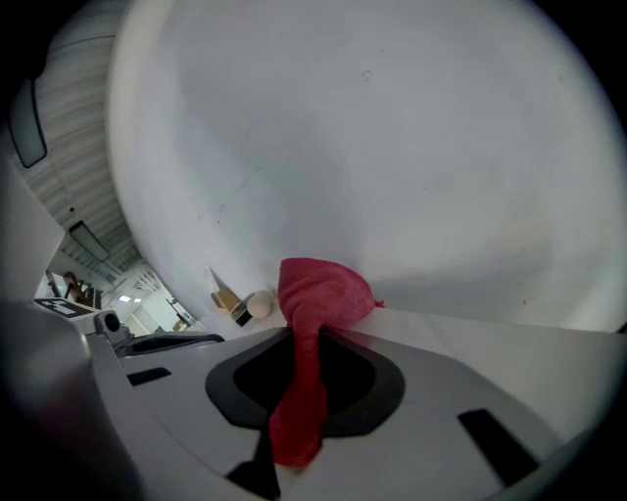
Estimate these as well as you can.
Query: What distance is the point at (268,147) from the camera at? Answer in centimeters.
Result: 12.2 centimeters
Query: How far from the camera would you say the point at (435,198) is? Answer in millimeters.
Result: 92 millimeters
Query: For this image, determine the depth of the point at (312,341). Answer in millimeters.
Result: 94 millimeters
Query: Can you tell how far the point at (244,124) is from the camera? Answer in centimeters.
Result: 11.4 centimeters
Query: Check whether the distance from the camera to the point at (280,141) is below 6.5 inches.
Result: yes
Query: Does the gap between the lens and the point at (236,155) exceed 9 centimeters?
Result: yes
